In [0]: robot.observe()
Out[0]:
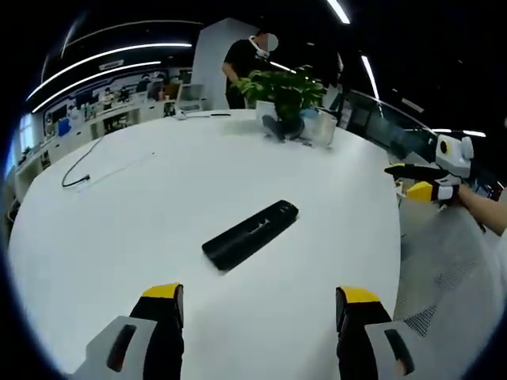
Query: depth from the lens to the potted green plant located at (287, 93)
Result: about 21.0 in
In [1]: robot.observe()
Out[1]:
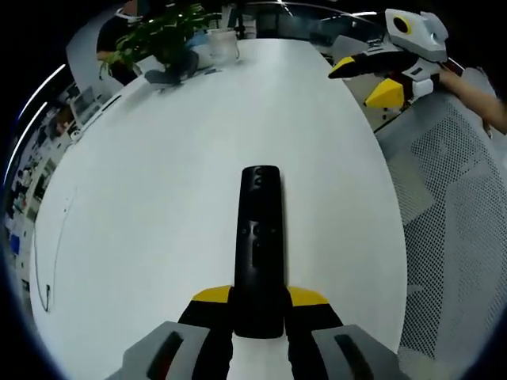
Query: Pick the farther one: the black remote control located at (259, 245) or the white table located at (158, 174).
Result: the white table
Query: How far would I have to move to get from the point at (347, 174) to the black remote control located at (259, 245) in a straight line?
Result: about 5.2 in
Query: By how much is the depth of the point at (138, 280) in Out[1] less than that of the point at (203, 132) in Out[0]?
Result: 16.5 in
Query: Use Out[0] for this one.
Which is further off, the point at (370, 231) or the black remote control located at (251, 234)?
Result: the point at (370, 231)
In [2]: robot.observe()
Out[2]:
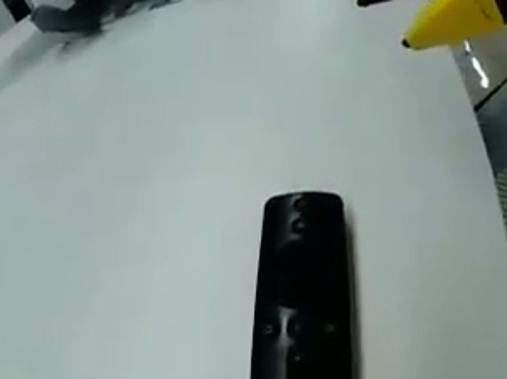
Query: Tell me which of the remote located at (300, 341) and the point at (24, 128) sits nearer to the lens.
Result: the remote located at (300, 341)
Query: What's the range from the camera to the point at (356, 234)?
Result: about 6.5 in
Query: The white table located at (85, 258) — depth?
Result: about 7.3 in
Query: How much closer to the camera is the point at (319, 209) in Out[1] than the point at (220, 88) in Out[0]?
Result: 76.5 in
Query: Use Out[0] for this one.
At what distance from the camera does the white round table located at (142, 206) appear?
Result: about 8.8 in
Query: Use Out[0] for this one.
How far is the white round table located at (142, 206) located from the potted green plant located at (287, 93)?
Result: about 23.5 in
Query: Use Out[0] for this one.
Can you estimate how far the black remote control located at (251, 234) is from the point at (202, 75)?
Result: about 127.2 in
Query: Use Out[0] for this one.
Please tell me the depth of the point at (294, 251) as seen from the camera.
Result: about 8.3 in
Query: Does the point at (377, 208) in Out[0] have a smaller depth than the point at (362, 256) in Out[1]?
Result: no
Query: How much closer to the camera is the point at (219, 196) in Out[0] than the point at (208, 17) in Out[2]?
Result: 4.8 in
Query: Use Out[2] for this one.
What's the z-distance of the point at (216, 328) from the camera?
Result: about 5.8 in
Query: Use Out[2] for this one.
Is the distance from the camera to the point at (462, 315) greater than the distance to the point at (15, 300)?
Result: no
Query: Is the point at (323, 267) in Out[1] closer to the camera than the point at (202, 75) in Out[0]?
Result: yes
